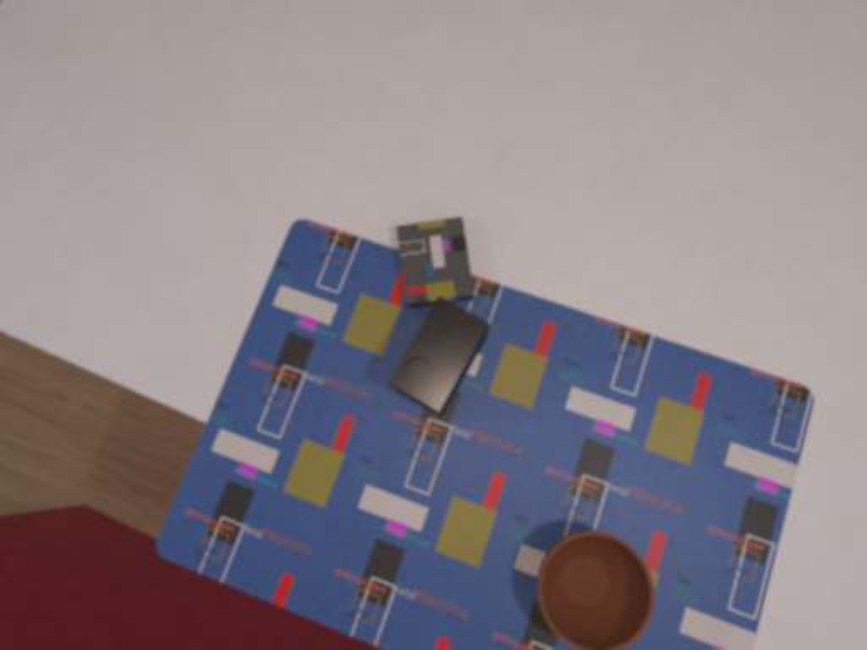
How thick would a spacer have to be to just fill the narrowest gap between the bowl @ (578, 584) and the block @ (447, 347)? About 6 in
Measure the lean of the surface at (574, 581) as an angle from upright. About 90 degrees
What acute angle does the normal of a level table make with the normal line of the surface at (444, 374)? About 0 degrees
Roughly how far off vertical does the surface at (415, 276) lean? About 90 degrees
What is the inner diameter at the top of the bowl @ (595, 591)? About 4 in
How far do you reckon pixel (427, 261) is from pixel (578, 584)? About 14 in
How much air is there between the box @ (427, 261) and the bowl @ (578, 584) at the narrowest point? About 10 in
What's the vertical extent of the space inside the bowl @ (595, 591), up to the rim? About 2 in
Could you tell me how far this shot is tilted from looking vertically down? About 12 degrees
